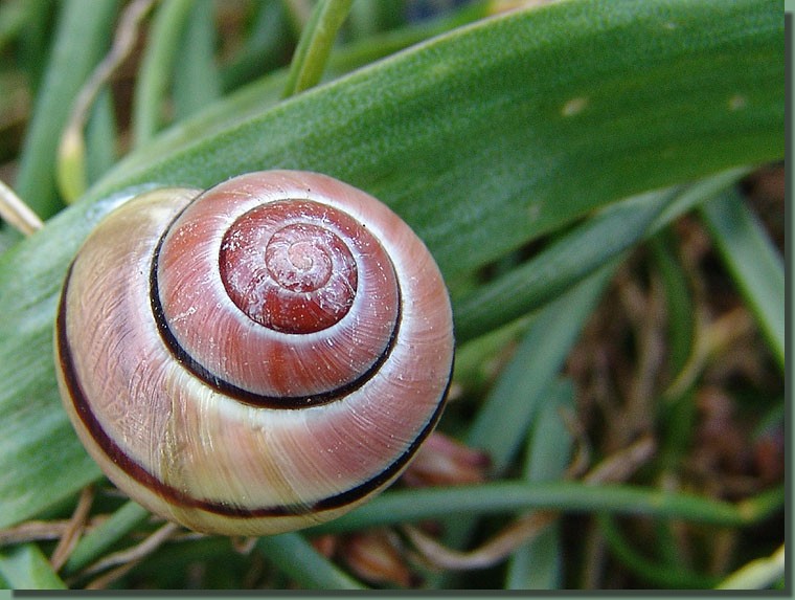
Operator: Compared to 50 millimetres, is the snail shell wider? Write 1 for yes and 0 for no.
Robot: 0
